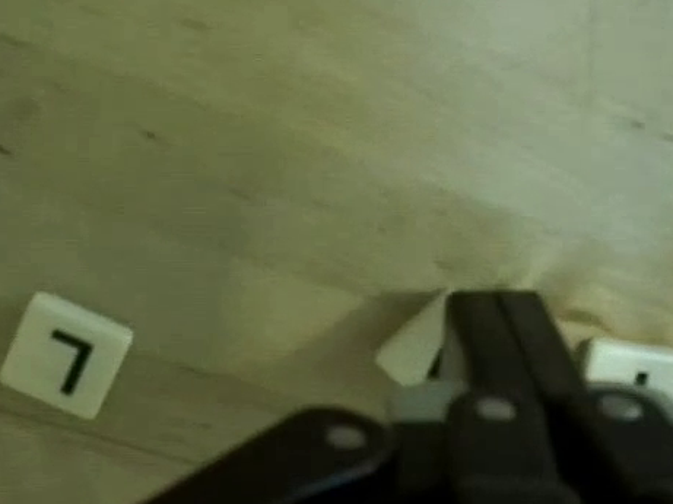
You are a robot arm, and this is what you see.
Would the block seen at (x=70, y=344) turn out too wide for fingers spreading to 0.84 cm?
Answer: yes
Toward which side of the image, left or right, must the block seen at (x=70, y=344) move to be horizontally centred?
Answer: right
